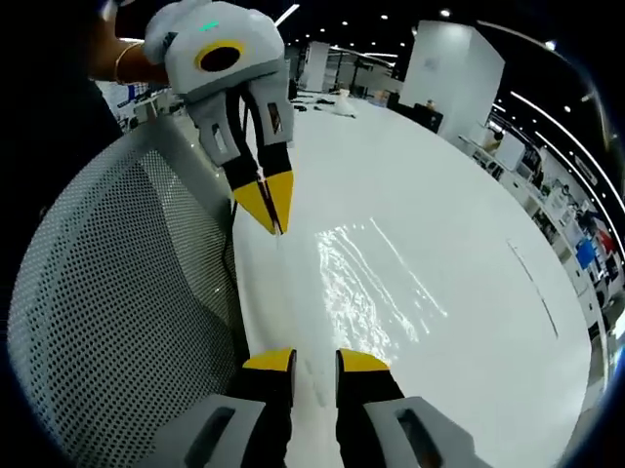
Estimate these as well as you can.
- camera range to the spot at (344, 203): 12.2 in
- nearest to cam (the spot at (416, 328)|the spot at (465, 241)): The spot at (416, 328)
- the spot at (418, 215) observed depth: 12.8 in
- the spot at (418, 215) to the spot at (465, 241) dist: 4.3 in
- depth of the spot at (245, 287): 7.7 in
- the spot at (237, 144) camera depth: 5.3 in
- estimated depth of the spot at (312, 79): 160.2 in
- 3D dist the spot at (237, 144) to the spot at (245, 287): 5.2 in
